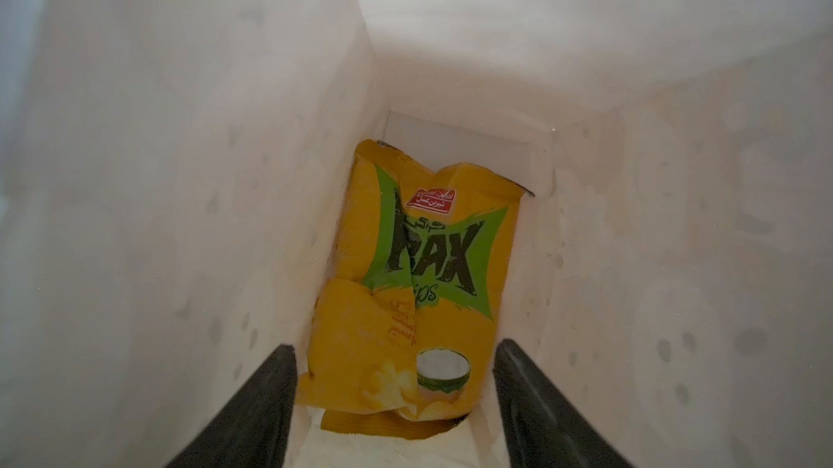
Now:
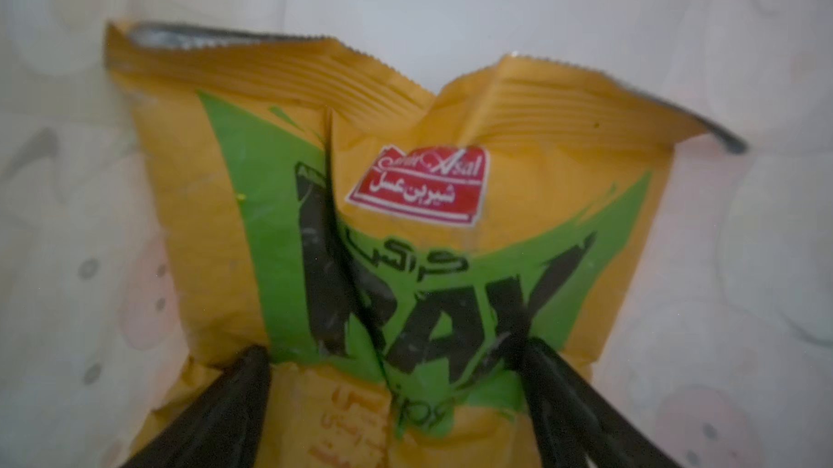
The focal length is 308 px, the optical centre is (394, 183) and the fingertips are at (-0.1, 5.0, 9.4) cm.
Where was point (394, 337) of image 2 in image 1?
[418, 258]
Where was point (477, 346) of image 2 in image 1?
[444, 258]
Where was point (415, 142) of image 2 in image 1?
[429, 187]
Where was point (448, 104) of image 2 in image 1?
[441, 175]
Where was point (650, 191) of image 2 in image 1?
[508, 211]
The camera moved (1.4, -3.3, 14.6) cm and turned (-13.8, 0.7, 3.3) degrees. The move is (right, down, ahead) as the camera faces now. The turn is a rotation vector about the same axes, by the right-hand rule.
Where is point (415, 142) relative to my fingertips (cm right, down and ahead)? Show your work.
In image 1: (429, 187)
Lens distortion: small, but non-square pixels can throw off triangulation
Depth ≈ 7.7 cm
Right of the camera = (x - centre x) × depth / focal length = (415 - 394) × 7.7 / 308 = 0.5 cm
Down from the camera = (y - centre y) × depth / focal length = (142 - 183) × 7.7 / 308 = -1.0 cm
From the fingertips = (right, down, depth) - fingertips = (0.5, -1.0, 7.7) - (-0.1, 5.0, 9.4) = (0.6, -6.0, -1.7) cm
Between the fingers? no
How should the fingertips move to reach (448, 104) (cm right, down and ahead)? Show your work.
In image 1: (441, 175)
Lens distortion: small, but non-square pixels can throw off triangulation
Depth ≈ 7.5 cm
Right of the camera = (x - centre x) × depth / focal length = (448 - 394) × 7.5 / 308 = 1.3 cm
Down from the camera = (y - centre y) × depth / focal length = (104 - 183) × 7.5 / 308 = -1.9 cm
From the fingertips = (right, down, depth) - fingertips = (1.3, -1.9, 7.5) - (-0.1, 5.0, 9.4) = (1.4, -6.9, -1.9) cm
Between the fingers? no
